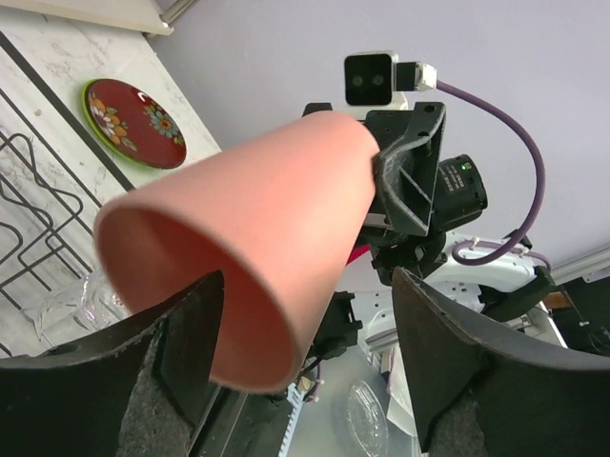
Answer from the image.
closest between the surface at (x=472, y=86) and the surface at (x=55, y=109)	surface at (x=55, y=109)
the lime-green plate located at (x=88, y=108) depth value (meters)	0.487
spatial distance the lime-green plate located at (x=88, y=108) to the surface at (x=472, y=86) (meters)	0.648
